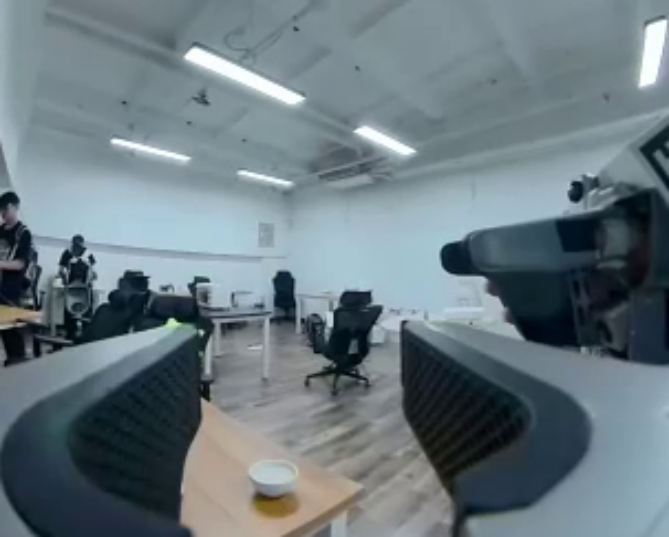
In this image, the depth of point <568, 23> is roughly 2.720 m.
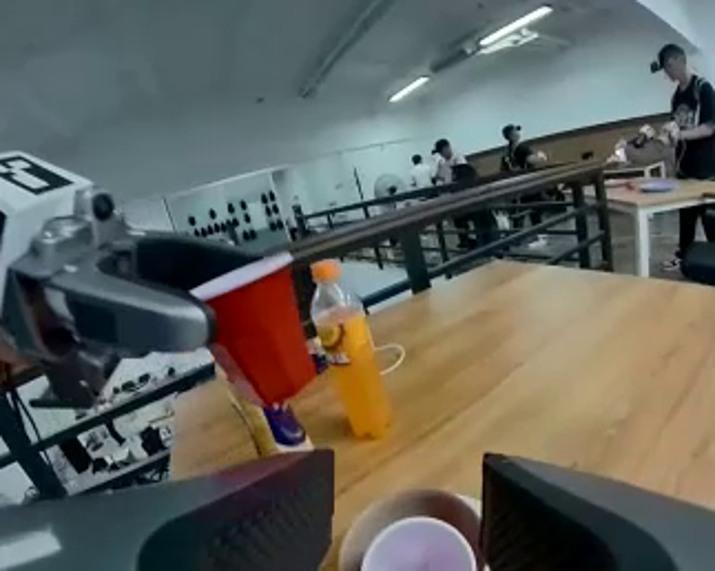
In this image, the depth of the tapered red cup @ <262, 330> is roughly 0.176 m.
